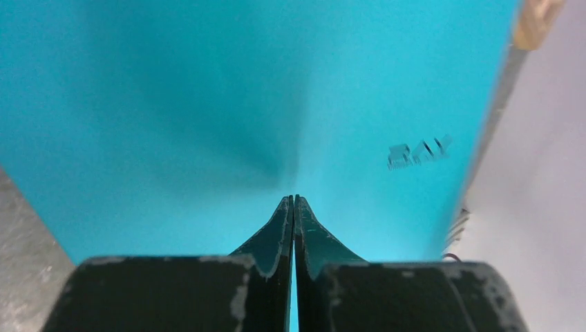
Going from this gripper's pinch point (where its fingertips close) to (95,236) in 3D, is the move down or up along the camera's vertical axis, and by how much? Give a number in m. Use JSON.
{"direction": "down", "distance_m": 0.019}

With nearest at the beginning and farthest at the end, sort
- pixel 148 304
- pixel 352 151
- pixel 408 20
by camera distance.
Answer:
pixel 148 304
pixel 408 20
pixel 352 151

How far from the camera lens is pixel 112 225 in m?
0.16

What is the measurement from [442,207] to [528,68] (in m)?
0.46

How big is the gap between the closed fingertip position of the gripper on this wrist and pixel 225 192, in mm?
43

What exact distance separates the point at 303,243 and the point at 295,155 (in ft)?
0.28

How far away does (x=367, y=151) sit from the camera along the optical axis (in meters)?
0.18

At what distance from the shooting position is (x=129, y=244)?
168 millimetres

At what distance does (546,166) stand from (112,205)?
0.65 meters

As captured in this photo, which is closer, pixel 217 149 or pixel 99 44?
pixel 99 44

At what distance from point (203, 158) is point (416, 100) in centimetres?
12.2

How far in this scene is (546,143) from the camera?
1.679 ft

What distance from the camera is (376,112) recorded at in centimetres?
16.7

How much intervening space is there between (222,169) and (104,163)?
0.06 m

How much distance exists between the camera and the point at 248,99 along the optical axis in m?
0.15

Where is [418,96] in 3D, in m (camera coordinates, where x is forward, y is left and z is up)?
(0.168, -0.068, 0.040)

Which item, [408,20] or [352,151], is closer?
[408,20]

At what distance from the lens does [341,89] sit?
15.7 cm

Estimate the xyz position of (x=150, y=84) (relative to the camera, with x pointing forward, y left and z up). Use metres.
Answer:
(0.134, 0.067, 0.037)

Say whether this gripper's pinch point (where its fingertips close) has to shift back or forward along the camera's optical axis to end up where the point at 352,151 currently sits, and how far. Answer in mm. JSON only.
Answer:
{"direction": "forward", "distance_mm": 26}

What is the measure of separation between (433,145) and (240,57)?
4.98 inches

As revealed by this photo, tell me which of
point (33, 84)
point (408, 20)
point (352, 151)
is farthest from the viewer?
point (352, 151)

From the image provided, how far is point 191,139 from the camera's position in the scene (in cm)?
15.0

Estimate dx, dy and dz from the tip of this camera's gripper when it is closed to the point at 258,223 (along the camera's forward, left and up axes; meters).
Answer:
(0.033, 0.022, -0.016)

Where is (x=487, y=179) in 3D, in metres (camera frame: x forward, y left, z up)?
(0.598, -0.381, -0.024)

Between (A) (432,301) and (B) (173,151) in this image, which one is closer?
(A) (432,301)

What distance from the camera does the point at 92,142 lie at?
0.456ft
